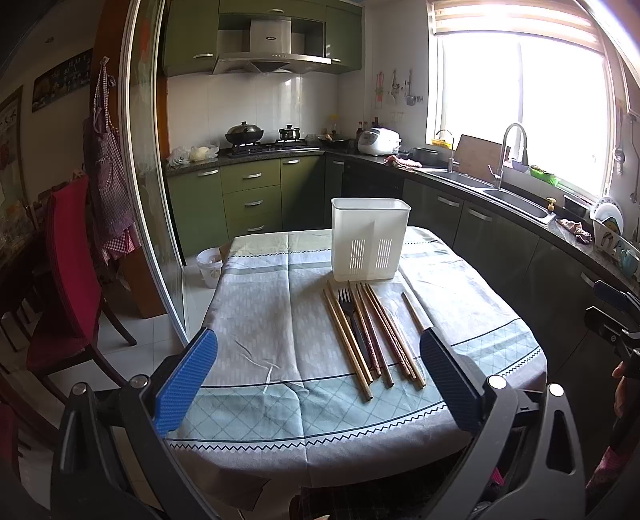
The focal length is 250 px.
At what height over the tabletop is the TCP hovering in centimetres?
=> 20.1
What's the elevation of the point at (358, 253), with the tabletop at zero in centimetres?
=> 6.6
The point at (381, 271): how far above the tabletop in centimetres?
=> 2.2
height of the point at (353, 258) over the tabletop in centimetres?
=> 5.5
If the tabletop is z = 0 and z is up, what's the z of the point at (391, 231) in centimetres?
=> 11.4
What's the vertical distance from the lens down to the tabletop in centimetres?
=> 29.9
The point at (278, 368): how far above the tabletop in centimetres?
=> 0.0
